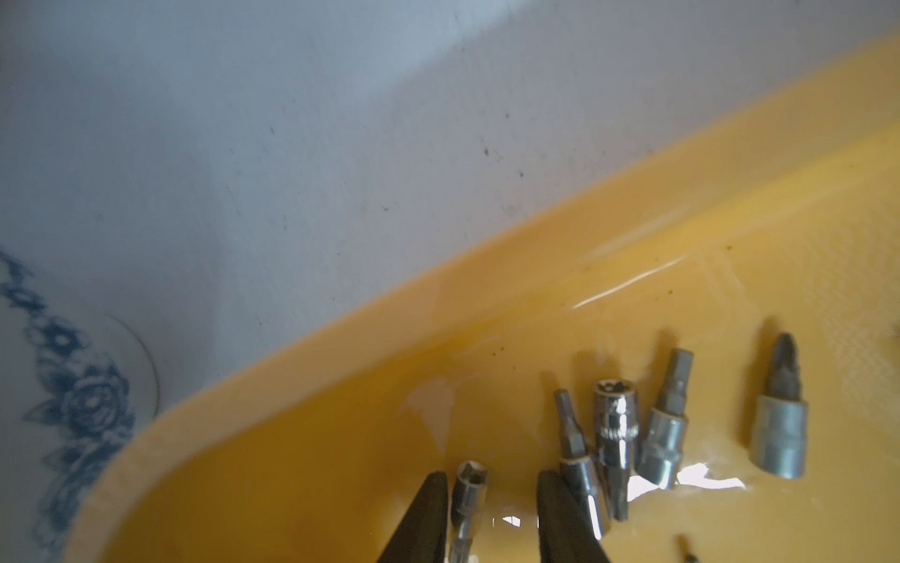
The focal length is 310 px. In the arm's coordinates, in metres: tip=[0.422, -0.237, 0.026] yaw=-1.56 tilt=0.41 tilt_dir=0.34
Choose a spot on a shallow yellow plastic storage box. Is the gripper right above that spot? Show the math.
Shallow yellow plastic storage box: pixel (738, 241)
Where the gripper would land: (465, 470)
Error right in the picture ≈ 0.074 m
Error up in the picture ≈ 0.063 m
Picture right, in the arm's axes = (cos(yaw), sin(yaw)) = (cos(-1.56), sin(-1.56)) = (0.011, -1.000)
Picture up, in the arm's axes = (-sin(yaw), cos(yaw)) = (1.000, 0.011)
Move = error right × picture right + error up × picture up = 0.074 × (0.011, -1.000) + 0.063 × (1.000, 0.011) = (0.064, -0.073) m
Goal = tip + move = (0.422, -0.237) + (0.064, -0.073) = (0.486, -0.310) m
Length of the move = √(0.064² + (-0.073)²) = 0.097 m
Lined up (within 0.02 m)? 0.097 ≥ 0.02, so no
